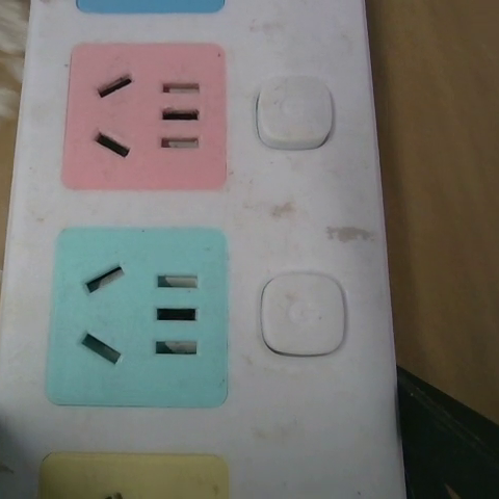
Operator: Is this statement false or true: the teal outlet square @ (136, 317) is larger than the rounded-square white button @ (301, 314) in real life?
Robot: true
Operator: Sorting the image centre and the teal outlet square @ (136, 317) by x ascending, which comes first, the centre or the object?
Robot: the object
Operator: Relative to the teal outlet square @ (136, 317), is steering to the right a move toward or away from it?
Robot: away from
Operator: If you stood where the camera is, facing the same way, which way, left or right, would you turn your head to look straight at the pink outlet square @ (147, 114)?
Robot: left
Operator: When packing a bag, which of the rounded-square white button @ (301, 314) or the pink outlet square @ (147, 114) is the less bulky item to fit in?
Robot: the rounded-square white button
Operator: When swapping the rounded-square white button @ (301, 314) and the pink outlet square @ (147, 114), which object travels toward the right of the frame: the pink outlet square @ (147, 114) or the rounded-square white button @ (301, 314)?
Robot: the pink outlet square
